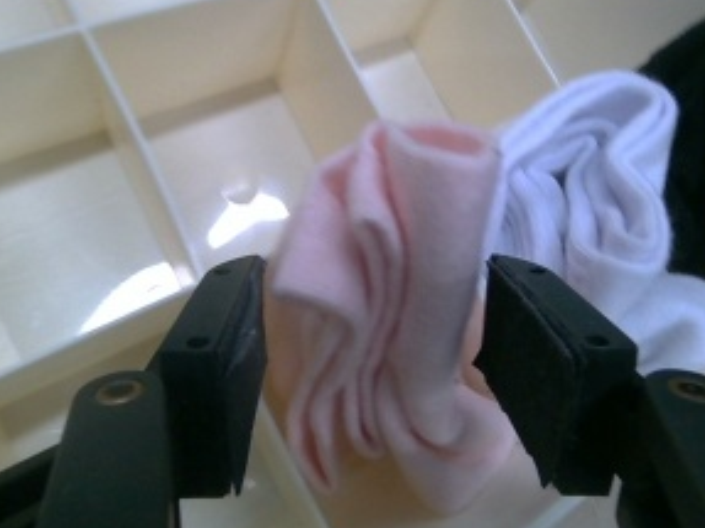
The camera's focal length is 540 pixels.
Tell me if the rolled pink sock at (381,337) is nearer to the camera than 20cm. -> Yes
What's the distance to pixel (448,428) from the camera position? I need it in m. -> Around 0.104m.
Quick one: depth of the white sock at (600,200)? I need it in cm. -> Somewhere near 12.3cm.
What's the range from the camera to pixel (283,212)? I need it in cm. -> Somewhere near 16.9cm.
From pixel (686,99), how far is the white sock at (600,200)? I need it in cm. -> Estimated: 4.9cm.
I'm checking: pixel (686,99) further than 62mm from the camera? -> Yes
